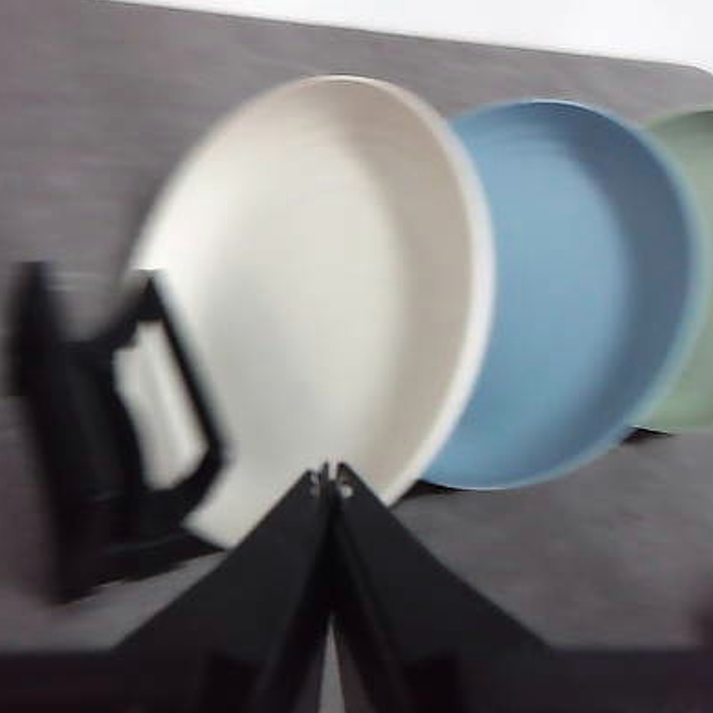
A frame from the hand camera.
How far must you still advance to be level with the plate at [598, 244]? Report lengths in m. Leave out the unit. 0.285
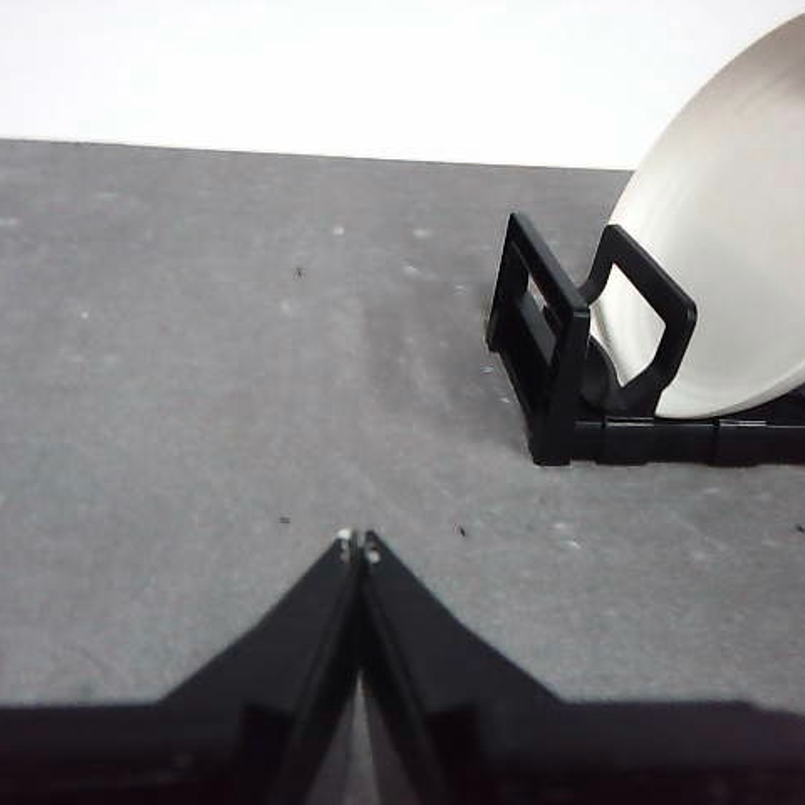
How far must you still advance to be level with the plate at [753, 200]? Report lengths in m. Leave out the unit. 0.275
